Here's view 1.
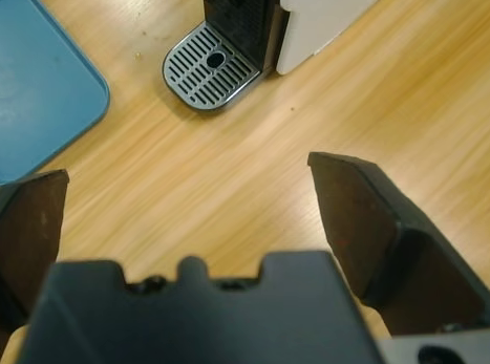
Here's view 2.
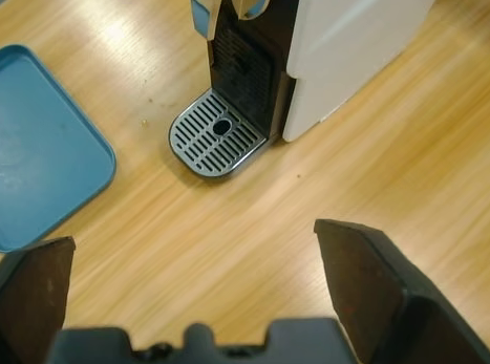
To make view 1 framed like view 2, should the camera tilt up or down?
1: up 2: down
1

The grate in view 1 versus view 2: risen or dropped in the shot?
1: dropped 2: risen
2

